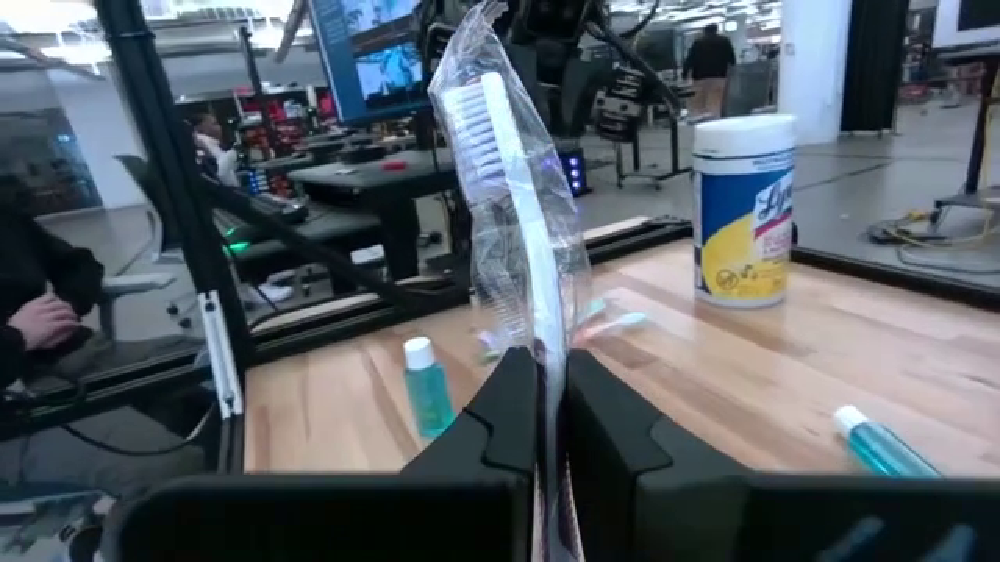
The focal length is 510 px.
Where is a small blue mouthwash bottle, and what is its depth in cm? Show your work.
Location: (425, 373)
Edges: (408, 391), (446, 383)
Apparent span = √((446 − 408)² + (391 − 383)²) = 39 px
Physical span ≈ 3.4 cm
Distance from the camera = focal length × physical span / apparent span = 510 × 3.4 / 39 = 44.5 cm
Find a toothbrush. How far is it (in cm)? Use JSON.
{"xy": [491, 158], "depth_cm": 11.3}
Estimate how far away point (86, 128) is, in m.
4.25
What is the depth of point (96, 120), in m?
4.27
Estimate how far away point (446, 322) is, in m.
0.69
